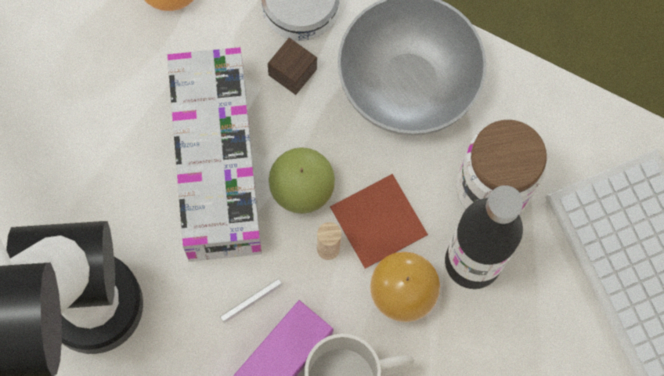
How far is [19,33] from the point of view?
1.430m

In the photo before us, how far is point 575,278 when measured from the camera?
136.6 centimetres

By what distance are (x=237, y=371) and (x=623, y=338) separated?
392 millimetres

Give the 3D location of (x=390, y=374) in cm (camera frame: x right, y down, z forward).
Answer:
(5.9, 19.0, 133.4)

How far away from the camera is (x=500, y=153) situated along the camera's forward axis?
1.277 metres

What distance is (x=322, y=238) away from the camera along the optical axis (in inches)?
51.38

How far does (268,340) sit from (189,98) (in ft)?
0.847

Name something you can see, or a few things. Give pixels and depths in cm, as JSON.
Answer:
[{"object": "bowl", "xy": [411, 65], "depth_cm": 142.3}]

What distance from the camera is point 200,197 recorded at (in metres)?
1.309

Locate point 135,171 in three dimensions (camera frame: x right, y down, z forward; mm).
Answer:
(-208, -17, 1389)

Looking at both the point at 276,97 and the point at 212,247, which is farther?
the point at 276,97

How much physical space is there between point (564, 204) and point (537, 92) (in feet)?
0.435

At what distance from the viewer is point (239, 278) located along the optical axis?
1359mm

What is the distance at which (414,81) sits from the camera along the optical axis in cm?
141.8

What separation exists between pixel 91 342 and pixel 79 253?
212 millimetres

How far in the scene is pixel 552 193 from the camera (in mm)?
1376

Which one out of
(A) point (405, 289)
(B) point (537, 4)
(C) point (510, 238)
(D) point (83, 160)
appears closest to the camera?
(C) point (510, 238)

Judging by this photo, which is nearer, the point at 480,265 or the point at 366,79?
the point at 480,265
